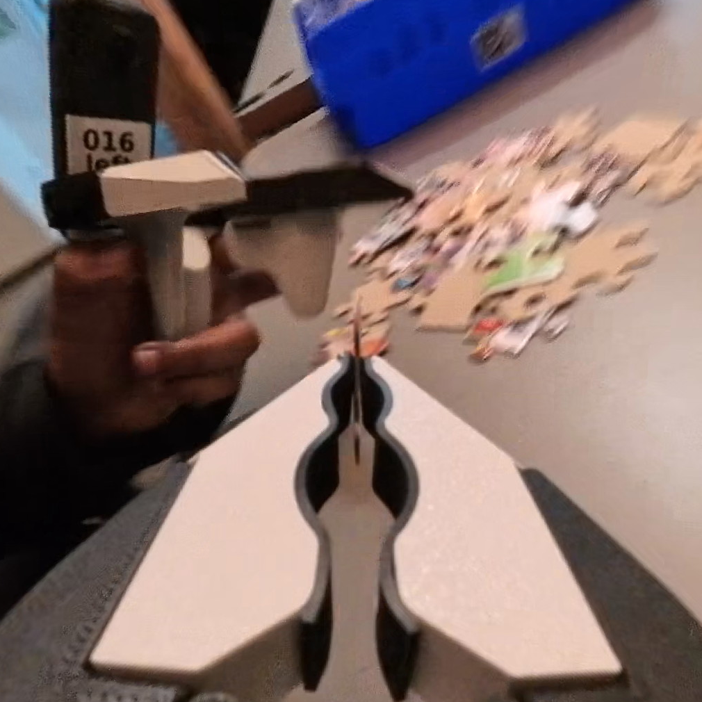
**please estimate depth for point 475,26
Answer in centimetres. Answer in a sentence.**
The camera sees point 475,26 at a depth of 47.5 cm.

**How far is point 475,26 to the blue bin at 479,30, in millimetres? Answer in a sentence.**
The estimated distance from the blue bin at 479,30 to point 475,26 is 5 mm.

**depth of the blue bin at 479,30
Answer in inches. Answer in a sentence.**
The estimated depth of the blue bin at 479,30 from the camera is 18.8 in.

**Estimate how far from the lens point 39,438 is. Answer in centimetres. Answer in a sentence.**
The distance between the lens and point 39,438 is 28.7 cm.

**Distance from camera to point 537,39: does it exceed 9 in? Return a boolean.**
true

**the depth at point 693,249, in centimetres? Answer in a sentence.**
The estimated depth of point 693,249 from the camera is 24.8 cm.

